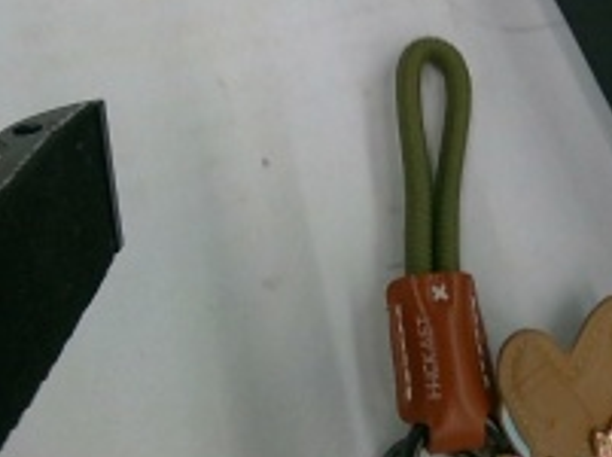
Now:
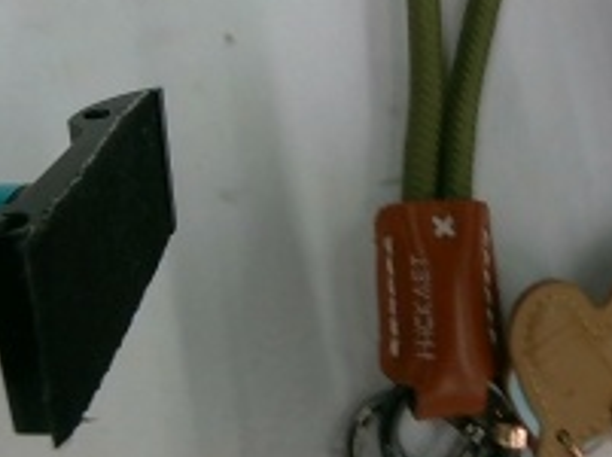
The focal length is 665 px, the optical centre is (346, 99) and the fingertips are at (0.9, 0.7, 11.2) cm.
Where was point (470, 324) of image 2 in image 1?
[466, 369]
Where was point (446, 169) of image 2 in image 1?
[438, 249]
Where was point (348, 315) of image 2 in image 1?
[370, 377]
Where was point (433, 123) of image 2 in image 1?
[426, 215]
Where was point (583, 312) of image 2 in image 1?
[554, 356]
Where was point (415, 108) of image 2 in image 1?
[411, 205]
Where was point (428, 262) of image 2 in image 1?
[430, 320]
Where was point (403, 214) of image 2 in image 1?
[407, 285]
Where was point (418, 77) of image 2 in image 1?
[411, 181]
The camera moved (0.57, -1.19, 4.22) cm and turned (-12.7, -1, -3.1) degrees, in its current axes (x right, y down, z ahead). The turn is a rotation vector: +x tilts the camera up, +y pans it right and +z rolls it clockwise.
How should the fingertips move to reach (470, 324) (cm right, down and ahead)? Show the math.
In image 1: (466, 369)
Lens distortion: small
With the camera's turn undone = (466, 369) rotated by (12.7, 1, 3.1) degrees = (460, 216)
Shift in y = 216 - 324 = -108 px
Pixels from centre = 216 - 99 = 117 px
Depth = (focal length · move down - pixels from centre · move ahead) / shift = (665 · (-1.19) - 117 · 4.22) / (-108) = (-791.35 - 493.74) / (-108) = -1285.09 / (-108) = 11.9 cm
Right of the camera = (x - centre x) · depth / focal length = (470 - 346) · 11.9 / 665 = 2.2 cm
Down from the camera = (y - centre y) · depth / focal length = (324 - 99) · 11.9 / 665 = 4.0 cm
From the fingertips = (right, down, depth) - fingertips = (2.2, 4.0, 11.9) - (0.9, 0.7, 11.2) = (1.3, 3.3, 0.7) cm
Would closing now pinch that exact spot? no
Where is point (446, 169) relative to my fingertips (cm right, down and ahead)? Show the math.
In image 1: (438, 249)
Lens distortion: small
With the camera's turn undone = (438, 249) rotated by (12.7, 1, 3.1) degrees = (443, 104)
Shift in y = 104 - 169 = -65 px
Pixels from centre = 104 - 99 = 5 px
Depth = (focal length · move down - pixels from centre · move ahead) / shift = (665 · (-1.19) - 5 · 4.22) / (-65) = (-791.35 - 21.1) / (-65) = -812.45 / (-65) = 12.5 cm
Right of the camera = (x - centre x) · depth / focal length = (446 - 346) · 12.5 / 665 = 1.9 cm
Down from the camera = (y - centre y) · depth / focal length = (169 - 99) · 12.5 / 665 = 1.3 cm
From the fingertips = (right, down, depth) - fingertips = (1.9, 1.3, 12.5) - (0.9, 0.7, 11.2) = (1.0, 0.6, 1.3) cm
Would closing now pinch that exact spot? maybe
